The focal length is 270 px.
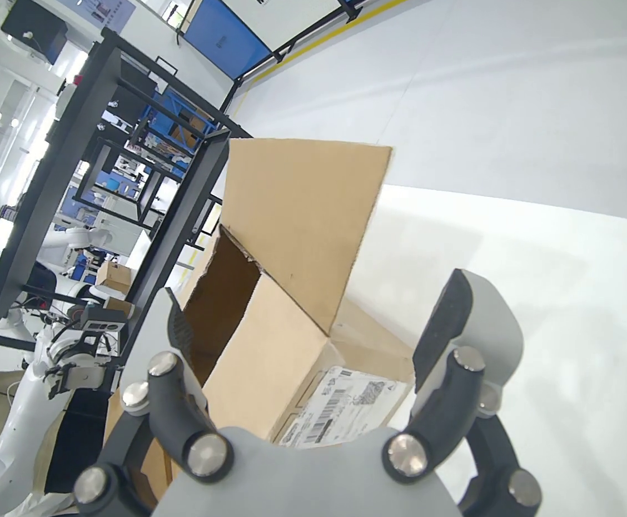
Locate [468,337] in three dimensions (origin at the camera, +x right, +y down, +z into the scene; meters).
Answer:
(0.044, 0.023, 0.075)

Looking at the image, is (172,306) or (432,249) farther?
(432,249)

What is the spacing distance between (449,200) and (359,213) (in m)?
0.221

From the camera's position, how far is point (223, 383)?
0.246 meters

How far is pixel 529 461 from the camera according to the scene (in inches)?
7.57

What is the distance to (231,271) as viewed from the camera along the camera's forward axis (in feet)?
1.460

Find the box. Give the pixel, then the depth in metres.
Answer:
(302, 215), 0.205 metres

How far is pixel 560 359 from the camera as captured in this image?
0.199 meters

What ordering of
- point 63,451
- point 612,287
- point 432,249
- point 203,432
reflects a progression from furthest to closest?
point 63,451 > point 432,249 > point 612,287 > point 203,432

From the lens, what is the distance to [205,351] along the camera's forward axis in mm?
472

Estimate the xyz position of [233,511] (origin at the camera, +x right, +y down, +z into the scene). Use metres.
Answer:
(-0.015, 0.047, 0.048)

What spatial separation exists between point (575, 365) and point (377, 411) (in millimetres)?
168

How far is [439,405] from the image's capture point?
2.54 inches

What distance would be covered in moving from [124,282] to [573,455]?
6.175 ft

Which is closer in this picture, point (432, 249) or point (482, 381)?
point (482, 381)

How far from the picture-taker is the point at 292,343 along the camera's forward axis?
0.198 meters

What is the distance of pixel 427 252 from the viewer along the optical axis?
31.8cm

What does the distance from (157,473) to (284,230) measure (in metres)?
0.278
